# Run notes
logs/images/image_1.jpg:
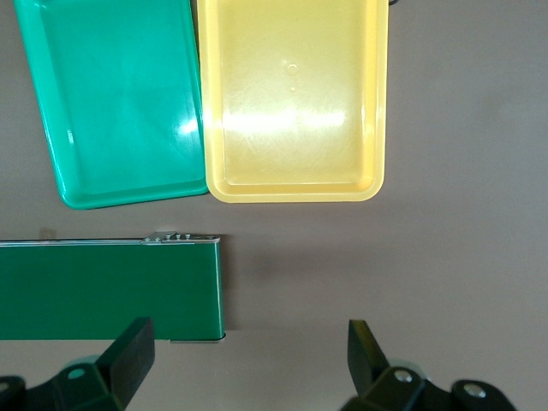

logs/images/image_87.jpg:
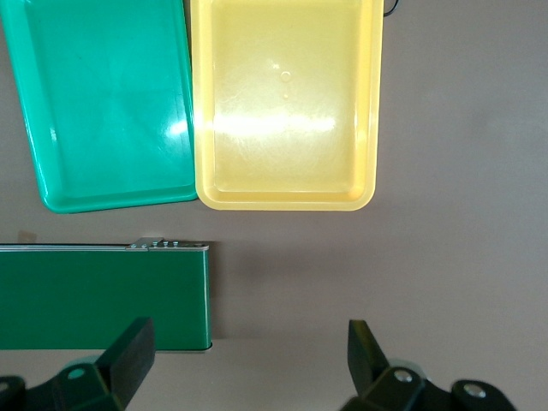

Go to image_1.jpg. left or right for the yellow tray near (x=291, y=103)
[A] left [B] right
[B]
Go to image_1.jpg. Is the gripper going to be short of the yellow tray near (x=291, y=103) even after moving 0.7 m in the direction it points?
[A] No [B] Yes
[A]
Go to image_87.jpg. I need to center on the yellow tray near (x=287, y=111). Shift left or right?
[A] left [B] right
[B]
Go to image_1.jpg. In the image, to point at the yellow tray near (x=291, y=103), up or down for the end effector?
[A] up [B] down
[A]
